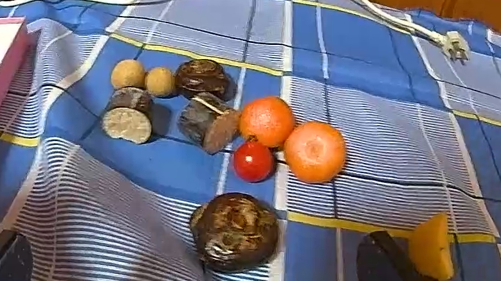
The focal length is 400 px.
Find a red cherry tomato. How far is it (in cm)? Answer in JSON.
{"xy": [253, 160], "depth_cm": 24.9}
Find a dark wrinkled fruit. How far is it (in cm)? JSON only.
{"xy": [234, 230], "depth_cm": 20.1}
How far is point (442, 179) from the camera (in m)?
0.268
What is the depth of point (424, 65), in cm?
39.8
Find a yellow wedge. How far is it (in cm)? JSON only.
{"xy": [431, 243], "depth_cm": 20.0}
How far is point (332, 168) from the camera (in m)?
0.245
